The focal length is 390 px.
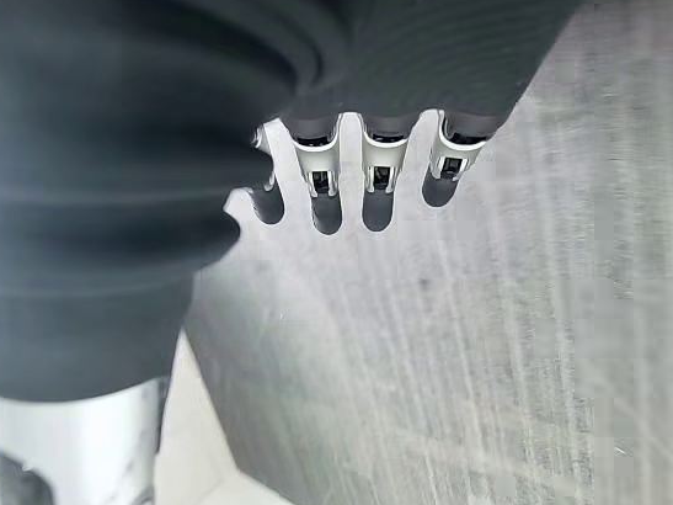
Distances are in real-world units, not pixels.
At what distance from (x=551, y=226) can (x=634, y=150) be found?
13.9cm

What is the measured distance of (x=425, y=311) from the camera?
80.5cm

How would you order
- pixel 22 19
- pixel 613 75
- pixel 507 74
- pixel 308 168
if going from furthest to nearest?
pixel 613 75 > pixel 308 168 > pixel 507 74 > pixel 22 19

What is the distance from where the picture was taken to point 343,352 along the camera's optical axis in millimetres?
1018

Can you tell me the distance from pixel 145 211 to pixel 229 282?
1298 millimetres

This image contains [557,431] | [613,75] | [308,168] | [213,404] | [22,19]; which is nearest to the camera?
[22,19]

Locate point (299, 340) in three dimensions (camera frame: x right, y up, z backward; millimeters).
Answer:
(-112, -265, -1136)

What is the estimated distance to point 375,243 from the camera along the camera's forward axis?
0.84 m

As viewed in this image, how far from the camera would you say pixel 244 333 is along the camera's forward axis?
4.396 feet

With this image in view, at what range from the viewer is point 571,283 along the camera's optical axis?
0.60m

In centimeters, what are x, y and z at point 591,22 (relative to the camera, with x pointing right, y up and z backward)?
(32.3, 29.0, -51.2)

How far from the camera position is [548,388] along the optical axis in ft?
2.21

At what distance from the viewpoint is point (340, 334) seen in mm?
1009

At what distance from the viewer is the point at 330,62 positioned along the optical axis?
64 millimetres

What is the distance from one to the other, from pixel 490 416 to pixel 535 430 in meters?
0.09

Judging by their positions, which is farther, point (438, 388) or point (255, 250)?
point (255, 250)

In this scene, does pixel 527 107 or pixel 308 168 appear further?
pixel 527 107

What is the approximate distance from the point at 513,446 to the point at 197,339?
127.9cm

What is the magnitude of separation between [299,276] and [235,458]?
1237mm

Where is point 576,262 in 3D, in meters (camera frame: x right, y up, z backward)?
(0.366, -0.017, -0.594)

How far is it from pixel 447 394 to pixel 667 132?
596 millimetres

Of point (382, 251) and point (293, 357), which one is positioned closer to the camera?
point (382, 251)

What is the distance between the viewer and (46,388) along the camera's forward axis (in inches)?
1.89
